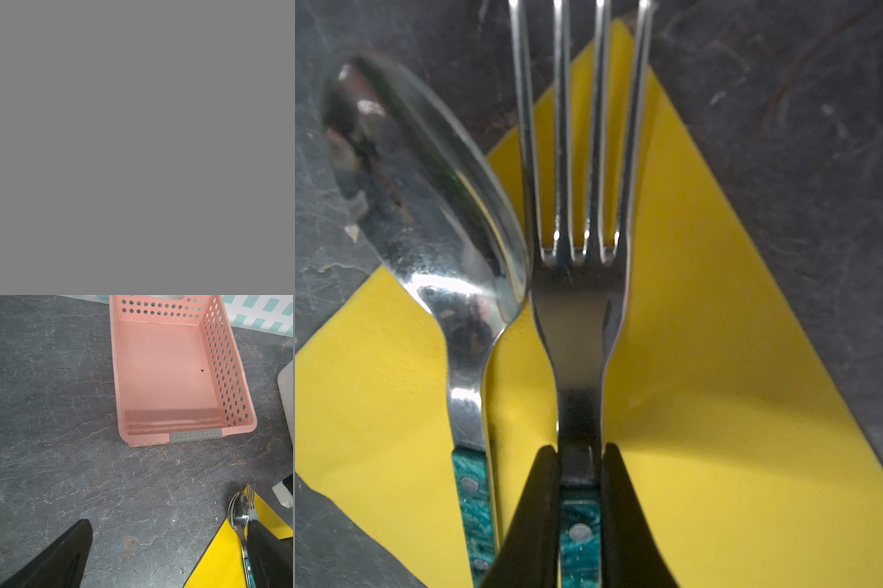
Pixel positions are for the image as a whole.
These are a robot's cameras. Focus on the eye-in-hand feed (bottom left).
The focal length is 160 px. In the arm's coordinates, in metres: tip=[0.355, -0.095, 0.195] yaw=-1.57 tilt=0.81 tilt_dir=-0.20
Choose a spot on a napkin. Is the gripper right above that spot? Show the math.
Napkin: at (222, 561)
Spot straight below the gripper: (143, 507)
Gap right in the picture: about 0.132 m
Gap up in the picture: about -0.078 m
Picture right, in the arm's axes = (cos(yaw), sin(yaw)) = (cos(-1.57), sin(-1.57)) = (0.001, -1.000)
Picture up, in the arm's axes = (-sin(yaw), cos(yaw)) = (1.000, 0.001)
Move = gap right * picture right + gap up * picture up = 0.132 * (0.001, -1.000) + (-0.078) * (1.000, 0.001) = (-0.078, -0.132) m
New position = tip + move = (0.355, -0.095) + (-0.078, -0.132) = (0.277, -0.227) m
Length of the move = sqrt((-0.078)^2 + (-0.132)^2) = 0.153 m
Lined up (within 0.02 m)? 0.153 >= 0.02, so no
